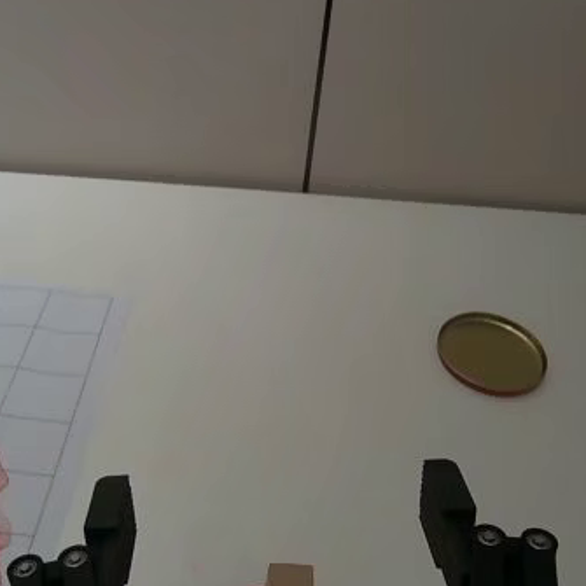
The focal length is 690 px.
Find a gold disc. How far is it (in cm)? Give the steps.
Position in the image: (488, 350)
Endpoints: (438, 336), (544, 372)
Size in pixels = √((544 - 438)² + (372 - 336)²) = 112 px
Physical size ≈ 6.6 cm
Distance = focal length · physical size / size in pixels = 690 · 6.6 / 112 = 40.7 cm
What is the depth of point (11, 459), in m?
0.35
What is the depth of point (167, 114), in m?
0.52
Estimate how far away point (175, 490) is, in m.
0.34
